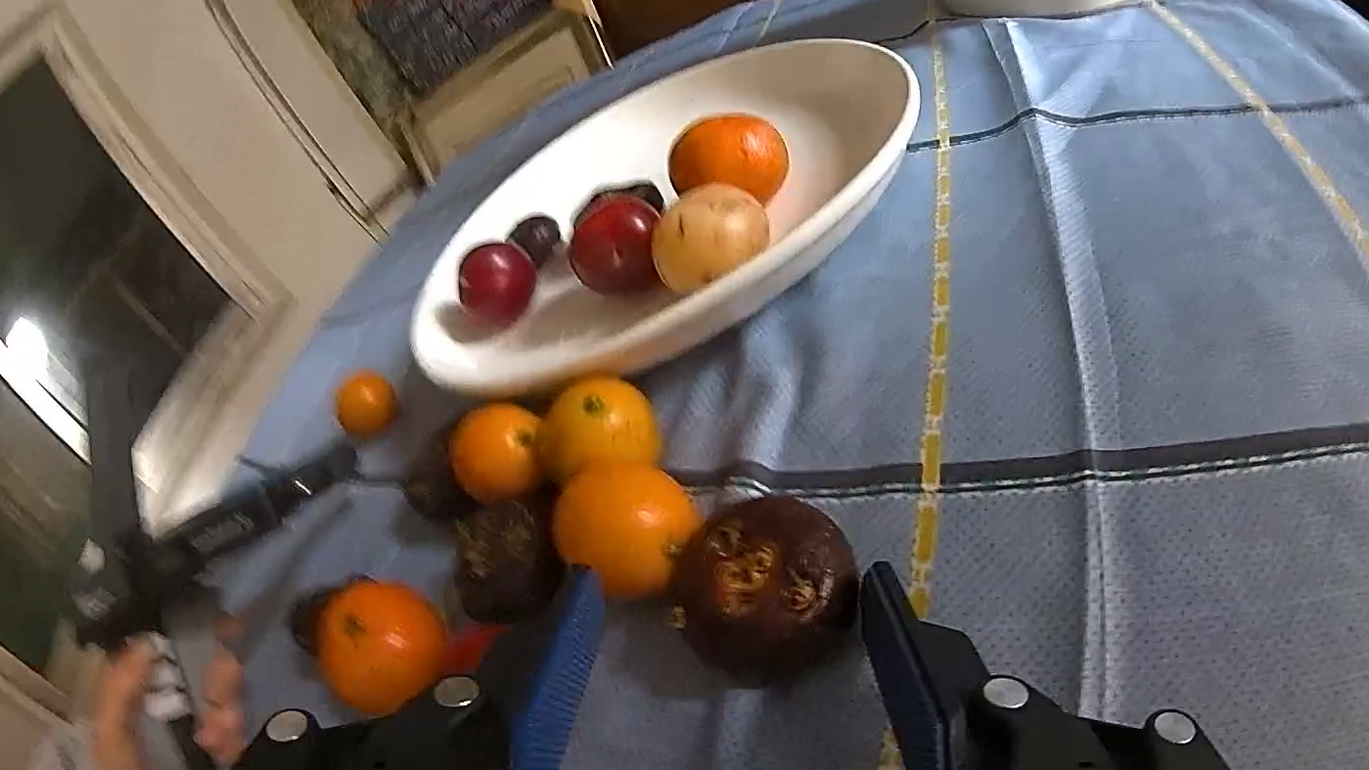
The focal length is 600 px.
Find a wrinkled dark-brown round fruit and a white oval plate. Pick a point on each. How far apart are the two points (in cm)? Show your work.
Wrinkled dark-brown round fruit: pixel (765, 585), depth ≈ 12.1 cm
White oval plate: pixel (841, 99), depth ≈ 26.3 cm
Offset across the image ≈ 19.8 cm
Depth offset = 26.3 − 12.1 = 14.2 cm
Total distance = √(offset across the image² + depth offset²) = √(19.8² + 14.2²) = 24.4 cm
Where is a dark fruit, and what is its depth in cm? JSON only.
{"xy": [498, 271], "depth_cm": 24.7}
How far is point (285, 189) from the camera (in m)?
1.082
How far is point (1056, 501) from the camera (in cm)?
12.2
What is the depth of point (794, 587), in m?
0.119
